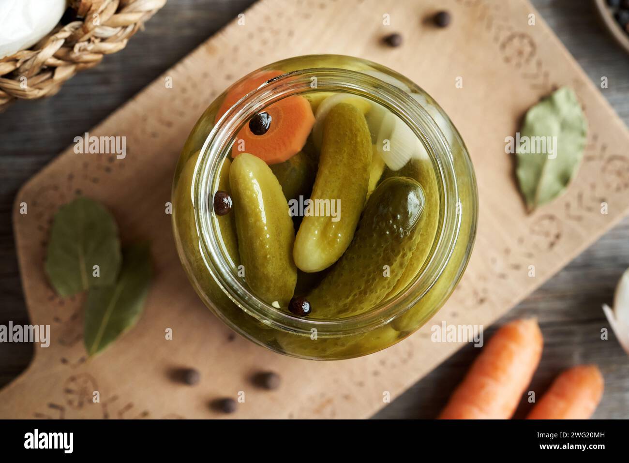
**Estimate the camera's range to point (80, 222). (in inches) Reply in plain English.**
From the viewpoint of this photo, point (80, 222) is 13.5 inches away.

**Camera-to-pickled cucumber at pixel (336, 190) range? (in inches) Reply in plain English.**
The pickled cucumber at pixel (336, 190) has a depth from the camera of 10.1 inches.

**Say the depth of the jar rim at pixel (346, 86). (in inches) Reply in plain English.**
The jar rim at pixel (346, 86) is at a depth of 10.6 inches.

